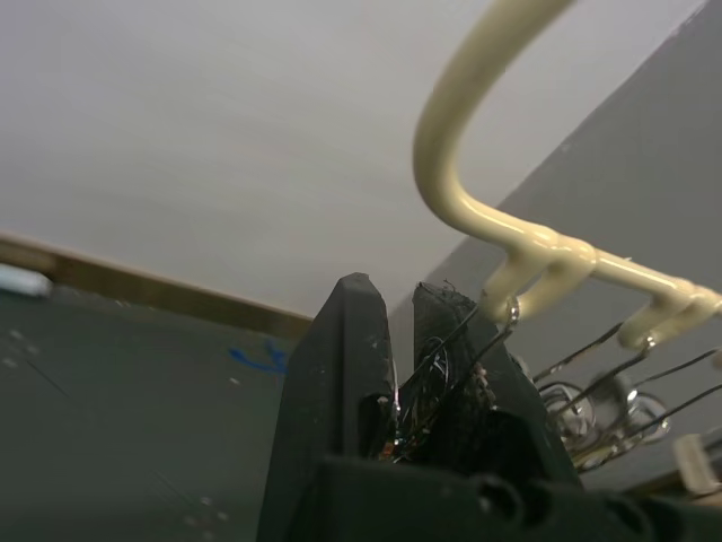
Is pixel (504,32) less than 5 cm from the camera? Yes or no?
no
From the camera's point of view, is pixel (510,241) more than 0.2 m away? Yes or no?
no
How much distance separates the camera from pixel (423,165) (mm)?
86
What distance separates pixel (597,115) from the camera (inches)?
35.2
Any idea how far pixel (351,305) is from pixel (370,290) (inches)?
0.3
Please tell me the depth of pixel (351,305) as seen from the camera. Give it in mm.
81
